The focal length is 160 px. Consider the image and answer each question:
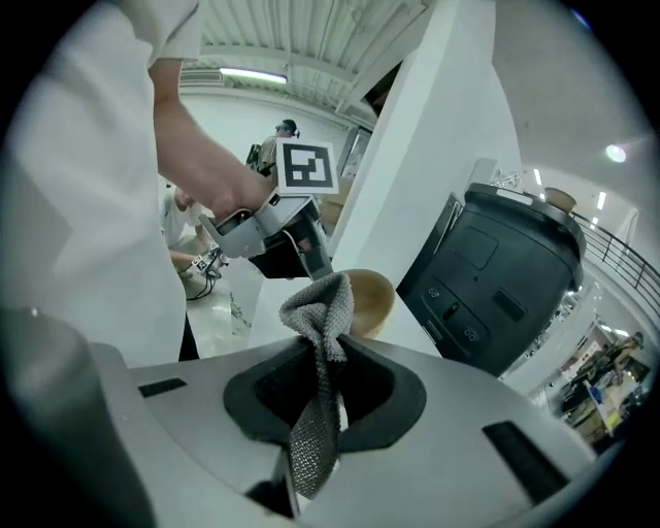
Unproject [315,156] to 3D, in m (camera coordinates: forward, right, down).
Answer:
(0.149, -0.016, -0.111)

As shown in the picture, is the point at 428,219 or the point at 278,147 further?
the point at 428,219

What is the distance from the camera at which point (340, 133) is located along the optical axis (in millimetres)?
2632

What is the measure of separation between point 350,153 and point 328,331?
2359 mm

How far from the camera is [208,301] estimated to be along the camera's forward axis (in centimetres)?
108.3

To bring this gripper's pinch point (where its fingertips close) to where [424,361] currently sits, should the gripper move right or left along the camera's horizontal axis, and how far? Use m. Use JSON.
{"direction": "right", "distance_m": 0.053}

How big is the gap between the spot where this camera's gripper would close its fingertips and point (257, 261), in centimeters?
13.7

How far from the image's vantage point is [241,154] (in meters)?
2.51

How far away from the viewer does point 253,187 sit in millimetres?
142

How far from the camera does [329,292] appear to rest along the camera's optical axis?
0.11 m

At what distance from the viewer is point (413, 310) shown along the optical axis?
67.2 centimetres

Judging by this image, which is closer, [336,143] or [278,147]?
[278,147]

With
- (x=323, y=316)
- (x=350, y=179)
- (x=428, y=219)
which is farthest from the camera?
(x=350, y=179)

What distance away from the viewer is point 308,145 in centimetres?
14.6

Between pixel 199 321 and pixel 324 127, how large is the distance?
3.60 metres

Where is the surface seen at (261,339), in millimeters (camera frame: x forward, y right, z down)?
(261, -128, 151)

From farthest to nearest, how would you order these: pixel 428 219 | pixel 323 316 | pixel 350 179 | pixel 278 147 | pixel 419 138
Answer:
1. pixel 350 179
2. pixel 428 219
3. pixel 419 138
4. pixel 278 147
5. pixel 323 316

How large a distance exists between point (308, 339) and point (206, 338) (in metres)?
1.22

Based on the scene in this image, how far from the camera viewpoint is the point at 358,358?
0.253 feet

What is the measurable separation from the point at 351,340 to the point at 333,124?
3677 mm

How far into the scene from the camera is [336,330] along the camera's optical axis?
9.2 cm

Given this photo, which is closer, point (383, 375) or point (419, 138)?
point (383, 375)

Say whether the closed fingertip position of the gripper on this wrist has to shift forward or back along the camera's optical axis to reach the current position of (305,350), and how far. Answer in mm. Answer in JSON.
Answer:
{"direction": "back", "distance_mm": 25}

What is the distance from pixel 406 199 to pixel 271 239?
0.43 metres

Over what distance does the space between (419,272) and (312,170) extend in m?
0.77

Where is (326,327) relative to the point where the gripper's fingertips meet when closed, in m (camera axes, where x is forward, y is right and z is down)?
(-0.013, 0.005, -0.010)

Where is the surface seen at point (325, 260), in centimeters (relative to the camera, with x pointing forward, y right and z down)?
(18.4, -0.5, 0.1)
